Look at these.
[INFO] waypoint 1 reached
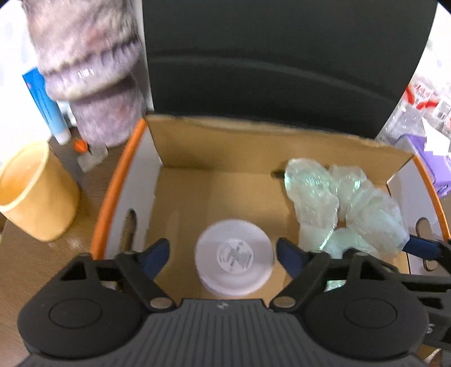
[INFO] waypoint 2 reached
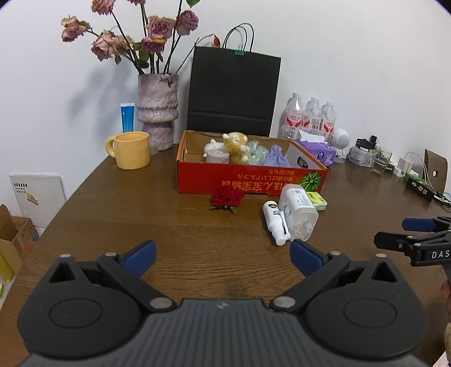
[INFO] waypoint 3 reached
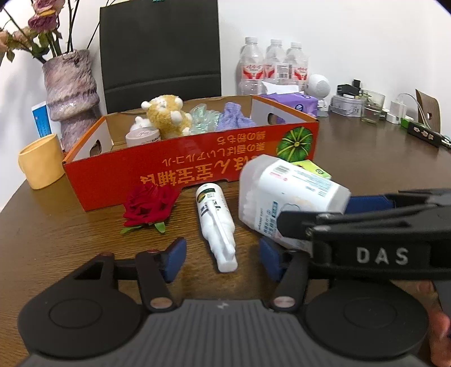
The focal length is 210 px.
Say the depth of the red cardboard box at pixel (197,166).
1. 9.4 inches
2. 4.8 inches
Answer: 1.
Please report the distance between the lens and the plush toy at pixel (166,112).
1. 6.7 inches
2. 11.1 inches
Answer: 2.
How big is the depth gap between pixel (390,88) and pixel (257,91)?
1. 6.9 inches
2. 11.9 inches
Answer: 1.
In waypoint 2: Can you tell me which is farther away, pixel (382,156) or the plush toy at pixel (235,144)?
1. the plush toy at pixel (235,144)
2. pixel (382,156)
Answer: 2.
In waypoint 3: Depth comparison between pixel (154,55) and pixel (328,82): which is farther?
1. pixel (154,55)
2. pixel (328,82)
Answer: 2.
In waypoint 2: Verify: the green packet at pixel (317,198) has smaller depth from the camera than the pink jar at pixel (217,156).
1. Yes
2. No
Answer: 1.
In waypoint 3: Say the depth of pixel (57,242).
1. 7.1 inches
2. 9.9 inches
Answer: 1.
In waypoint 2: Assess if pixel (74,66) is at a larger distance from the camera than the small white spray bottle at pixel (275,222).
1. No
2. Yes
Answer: 2.
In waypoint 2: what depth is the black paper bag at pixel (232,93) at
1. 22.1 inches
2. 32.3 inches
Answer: 1.
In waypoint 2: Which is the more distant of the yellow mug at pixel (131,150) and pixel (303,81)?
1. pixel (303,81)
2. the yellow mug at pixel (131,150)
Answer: 1.
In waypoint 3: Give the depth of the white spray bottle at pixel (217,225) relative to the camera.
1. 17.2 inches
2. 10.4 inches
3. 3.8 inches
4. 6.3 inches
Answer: 4.
